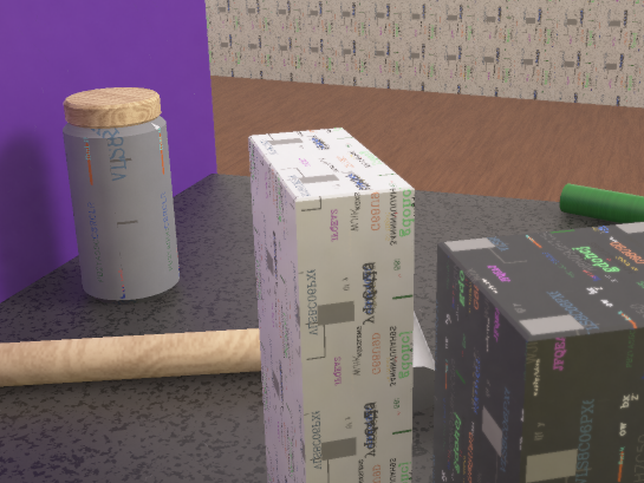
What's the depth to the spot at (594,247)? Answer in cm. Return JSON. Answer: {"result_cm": 24.8}
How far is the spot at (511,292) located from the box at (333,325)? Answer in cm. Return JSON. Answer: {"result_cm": 8.9}
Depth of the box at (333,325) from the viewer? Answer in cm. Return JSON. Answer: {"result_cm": 29.8}
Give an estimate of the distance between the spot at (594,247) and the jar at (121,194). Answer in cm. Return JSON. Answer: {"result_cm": 39.7}
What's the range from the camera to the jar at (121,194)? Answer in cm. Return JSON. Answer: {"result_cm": 58.5}
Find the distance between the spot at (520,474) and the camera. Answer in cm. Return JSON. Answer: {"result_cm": 21.1}
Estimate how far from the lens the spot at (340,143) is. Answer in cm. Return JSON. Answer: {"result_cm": 34.2}
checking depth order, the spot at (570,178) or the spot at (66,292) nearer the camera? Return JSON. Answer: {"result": "spot at (66,292)"}
